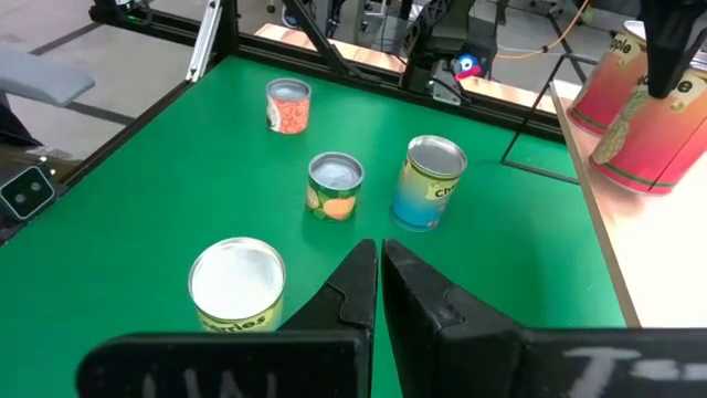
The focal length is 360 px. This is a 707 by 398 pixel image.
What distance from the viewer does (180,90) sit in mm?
581

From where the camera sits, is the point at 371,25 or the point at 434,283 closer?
the point at 434,283

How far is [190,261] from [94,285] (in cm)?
8.6

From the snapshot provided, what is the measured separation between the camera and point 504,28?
12.657ft

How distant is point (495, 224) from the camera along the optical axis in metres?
0.477

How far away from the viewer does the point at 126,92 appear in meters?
1.978

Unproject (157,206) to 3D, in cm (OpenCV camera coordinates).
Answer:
(-22.3, 1.0, 41.2)

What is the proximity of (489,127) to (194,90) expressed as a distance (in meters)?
0.511

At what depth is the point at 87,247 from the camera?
1.193 ft

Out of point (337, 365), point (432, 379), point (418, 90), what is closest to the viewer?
point (337, 365)

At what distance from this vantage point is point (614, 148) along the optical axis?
300 mm

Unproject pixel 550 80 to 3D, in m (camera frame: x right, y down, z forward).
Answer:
(0.267, -0.156, 0.477)

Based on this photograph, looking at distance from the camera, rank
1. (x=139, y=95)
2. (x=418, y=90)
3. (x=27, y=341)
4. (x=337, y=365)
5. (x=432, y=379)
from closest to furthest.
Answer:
(x=337, y=365) → (x=432, y=379) → (x=27, y=341) → (x=418, y=90) → (x=139, y=95)

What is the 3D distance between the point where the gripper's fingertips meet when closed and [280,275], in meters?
0.179

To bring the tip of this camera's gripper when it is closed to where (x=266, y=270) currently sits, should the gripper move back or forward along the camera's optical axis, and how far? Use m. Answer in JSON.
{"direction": "forward", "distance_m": 0.164}

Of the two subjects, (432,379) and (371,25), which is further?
(371,25)

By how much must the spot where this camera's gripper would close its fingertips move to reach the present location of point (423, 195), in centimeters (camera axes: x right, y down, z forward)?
(7.1, -2.1, 29.3)

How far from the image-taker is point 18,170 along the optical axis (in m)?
0.354

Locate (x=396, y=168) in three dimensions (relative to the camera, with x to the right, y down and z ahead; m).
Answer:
(0.066, -0.042, 0.527)

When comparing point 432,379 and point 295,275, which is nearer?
point 432,379

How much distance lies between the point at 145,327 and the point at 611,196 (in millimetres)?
431

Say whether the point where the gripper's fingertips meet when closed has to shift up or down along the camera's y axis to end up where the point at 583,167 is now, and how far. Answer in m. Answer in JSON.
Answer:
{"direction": "up", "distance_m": 0.047}

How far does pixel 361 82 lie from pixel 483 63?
61.96 inches

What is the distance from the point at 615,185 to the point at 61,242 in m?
0.544

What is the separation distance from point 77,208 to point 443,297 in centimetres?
45.6

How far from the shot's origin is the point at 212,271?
0.265m

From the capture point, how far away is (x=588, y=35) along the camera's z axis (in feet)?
13.472
